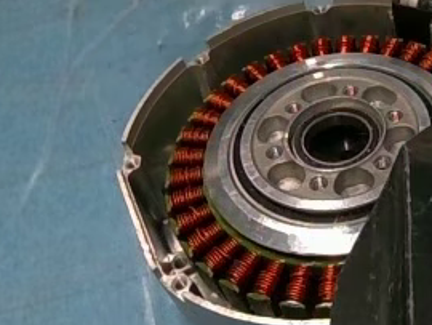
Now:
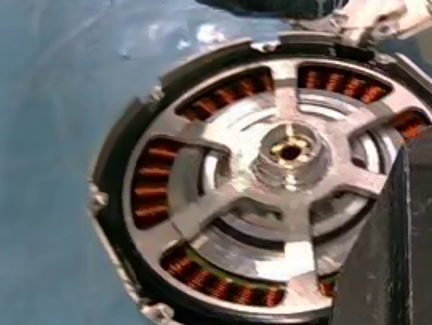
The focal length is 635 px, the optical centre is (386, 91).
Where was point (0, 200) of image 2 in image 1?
[51, 201]
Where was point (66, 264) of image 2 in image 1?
[125, 258]
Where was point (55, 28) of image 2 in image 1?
[89, 26]
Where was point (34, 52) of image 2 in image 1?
[70, 52]
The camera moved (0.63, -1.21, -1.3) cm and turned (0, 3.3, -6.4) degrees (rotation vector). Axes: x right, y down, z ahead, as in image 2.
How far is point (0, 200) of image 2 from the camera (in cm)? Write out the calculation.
In image 1: (51, 201)
Lens distortion: too large to triangulate
Depth ≈ 17.8 cm
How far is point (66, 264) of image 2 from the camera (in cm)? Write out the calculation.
In image 1: (125, 258)
Lens distortion: small
With the camera's turn undone = (125, 258) rotated by (0, -3.3, 6.4) degrees = (64, 229)
Disparity in y = 229 - 264 = -35 px
Pixels from centre = 229 - 91 = 138 px
Depth = (focal length * move down - pixels from centre * move ahead) / disparity = (635 * (-1.21) - 138 * (-1.3)) / (-35) = (-768.35 - (-179.4)) / (-35) = -588.95 / (-35) = 16.8 cm
